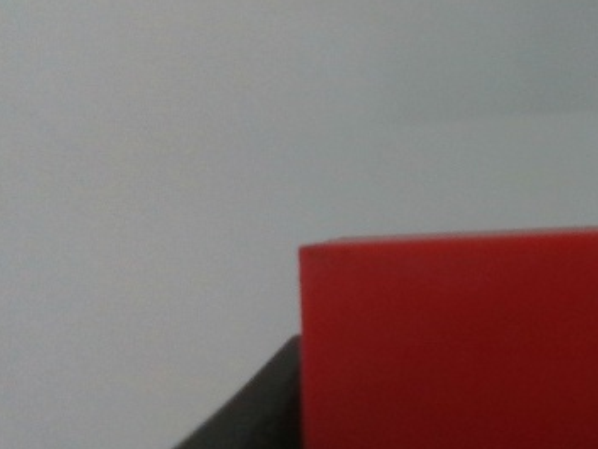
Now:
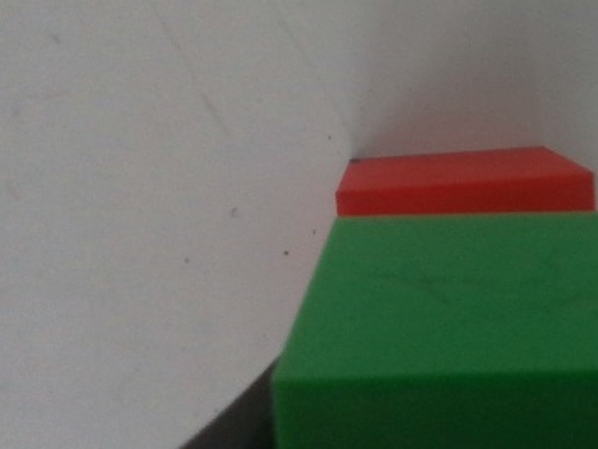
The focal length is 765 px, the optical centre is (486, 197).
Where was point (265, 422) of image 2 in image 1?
on the gripper
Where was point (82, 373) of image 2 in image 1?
out of view
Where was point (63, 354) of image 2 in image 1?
out of view
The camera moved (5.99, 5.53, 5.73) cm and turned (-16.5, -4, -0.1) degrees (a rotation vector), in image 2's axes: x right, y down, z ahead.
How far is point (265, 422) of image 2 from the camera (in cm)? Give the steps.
In image 1: it moves with the camera, so can't triangulate
Depth ~ 8.9 cm
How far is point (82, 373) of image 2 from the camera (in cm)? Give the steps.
In image 1: out of view, so can't triangulate
Depth ~ 19.3 cm
